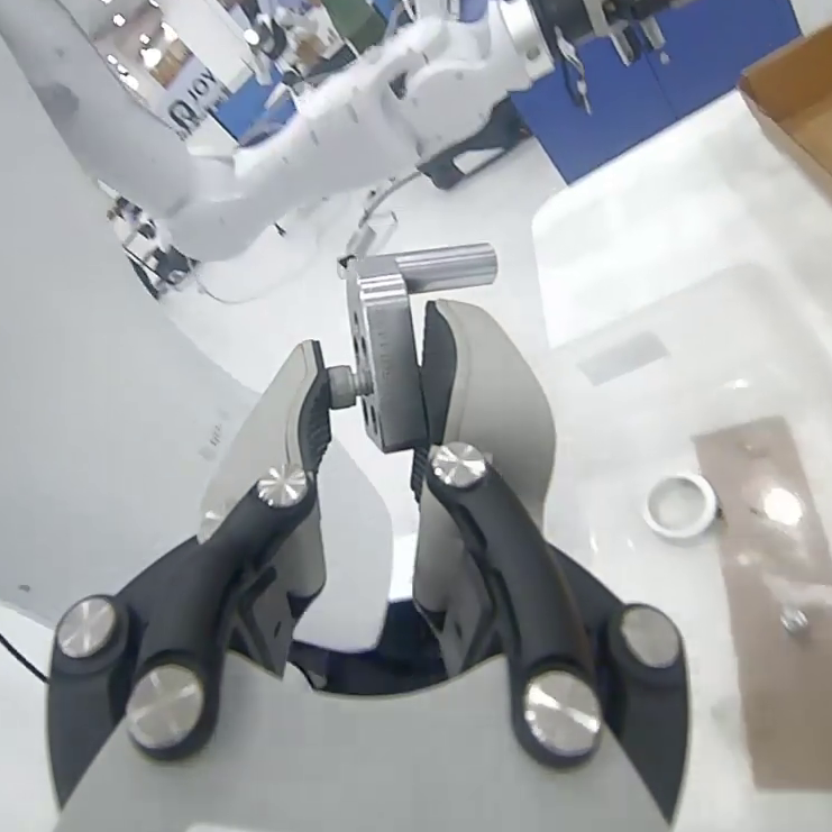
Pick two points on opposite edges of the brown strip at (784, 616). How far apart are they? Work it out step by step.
Real size ≈ 21.3 cm
Edge pixels: (739, 426), (826, 790)
Size in the image = √((826 − 739)² + (790 − 426)²) = 374 px
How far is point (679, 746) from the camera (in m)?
0.059
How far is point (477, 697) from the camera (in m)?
0.060
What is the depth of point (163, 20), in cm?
520.4
